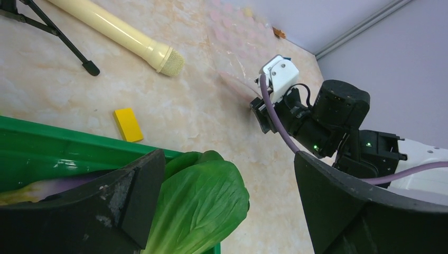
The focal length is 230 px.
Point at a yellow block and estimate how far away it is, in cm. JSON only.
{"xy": [128, 125], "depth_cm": 32.0}
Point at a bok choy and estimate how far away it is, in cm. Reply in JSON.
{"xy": [201, 206], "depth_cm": 23.9}
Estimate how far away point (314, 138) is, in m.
0.358
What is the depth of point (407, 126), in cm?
73.2
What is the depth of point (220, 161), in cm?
27.2
